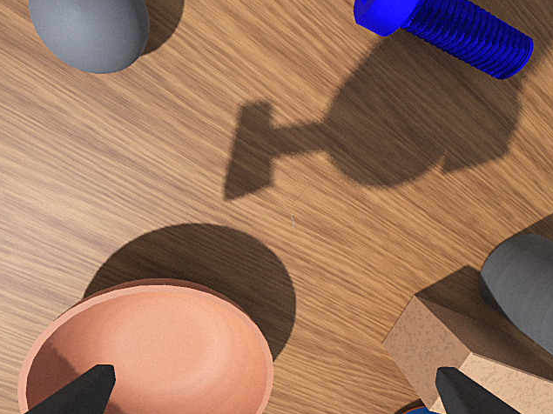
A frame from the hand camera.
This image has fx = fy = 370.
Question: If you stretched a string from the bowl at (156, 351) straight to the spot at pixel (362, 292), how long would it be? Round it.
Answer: Around 0.12 m.

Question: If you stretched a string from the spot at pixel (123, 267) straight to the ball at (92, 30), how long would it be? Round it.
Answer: Around 0.10 m.

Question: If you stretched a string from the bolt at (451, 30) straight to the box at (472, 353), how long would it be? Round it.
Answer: Around 0.14 m.

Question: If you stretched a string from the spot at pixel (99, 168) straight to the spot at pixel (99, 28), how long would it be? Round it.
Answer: Around 0.06 m.

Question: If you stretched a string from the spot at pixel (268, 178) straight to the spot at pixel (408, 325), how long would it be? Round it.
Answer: Around 0.12 m.

